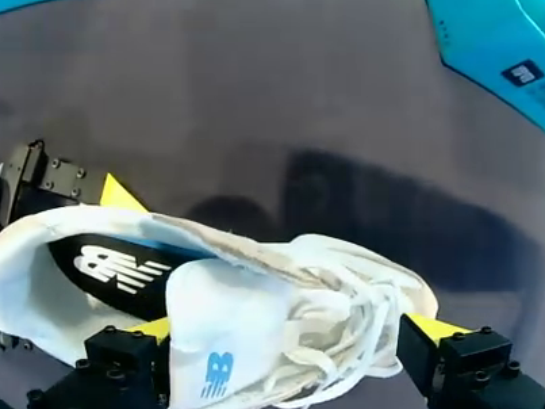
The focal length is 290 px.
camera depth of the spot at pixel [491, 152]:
0.292 metres
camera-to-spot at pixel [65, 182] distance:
0.143 metres
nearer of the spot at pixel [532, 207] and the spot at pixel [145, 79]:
The spot at pixel [145, 79]
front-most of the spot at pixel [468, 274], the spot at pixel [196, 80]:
The spot at pixel [196, 80]
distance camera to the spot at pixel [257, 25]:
0.230 metres
